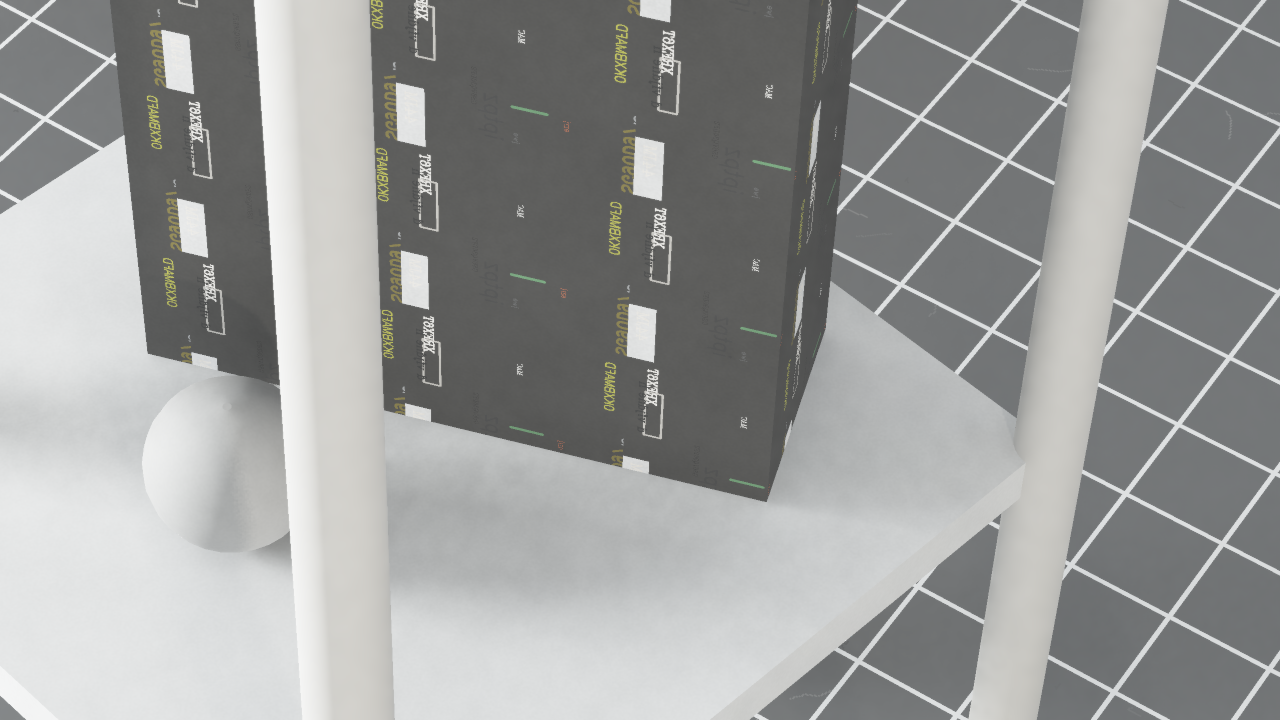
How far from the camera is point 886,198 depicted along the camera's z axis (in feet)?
4.831

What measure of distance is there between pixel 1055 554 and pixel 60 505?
0.832ft

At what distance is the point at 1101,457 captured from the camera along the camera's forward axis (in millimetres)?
1391

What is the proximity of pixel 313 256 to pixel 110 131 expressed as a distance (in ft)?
2.791

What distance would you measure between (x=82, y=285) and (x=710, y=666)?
0.200 metres

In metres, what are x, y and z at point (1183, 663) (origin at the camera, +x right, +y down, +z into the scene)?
(0.189, 0.106, 1.331)

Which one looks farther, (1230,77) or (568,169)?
(1230,77)

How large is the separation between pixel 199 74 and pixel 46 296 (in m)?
0.120

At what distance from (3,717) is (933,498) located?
466 mm

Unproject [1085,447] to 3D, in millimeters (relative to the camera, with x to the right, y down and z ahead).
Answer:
(111, 22, 956)

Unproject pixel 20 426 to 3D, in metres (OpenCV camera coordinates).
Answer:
(-0.155, 0.017, 0.955)

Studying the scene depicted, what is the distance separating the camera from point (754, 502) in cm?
94.6

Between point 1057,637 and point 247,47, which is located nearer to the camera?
point 247,47

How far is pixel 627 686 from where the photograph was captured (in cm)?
90.8

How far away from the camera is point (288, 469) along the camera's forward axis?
0.702m

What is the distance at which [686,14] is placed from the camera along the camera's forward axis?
0.828 metres

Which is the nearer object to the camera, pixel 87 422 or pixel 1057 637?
pixel 87 422

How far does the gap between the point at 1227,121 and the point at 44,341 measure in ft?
2.168

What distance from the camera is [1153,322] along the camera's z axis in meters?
1.435

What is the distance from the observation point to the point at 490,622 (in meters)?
0.920

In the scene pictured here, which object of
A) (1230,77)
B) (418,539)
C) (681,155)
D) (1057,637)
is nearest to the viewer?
(681,155)

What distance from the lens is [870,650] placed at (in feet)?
4.367

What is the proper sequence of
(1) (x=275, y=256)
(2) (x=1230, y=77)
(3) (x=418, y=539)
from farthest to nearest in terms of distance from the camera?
(2) (x=1230, y=77) > (3) (x=418, y=539) > (1) (x=275, y=256)
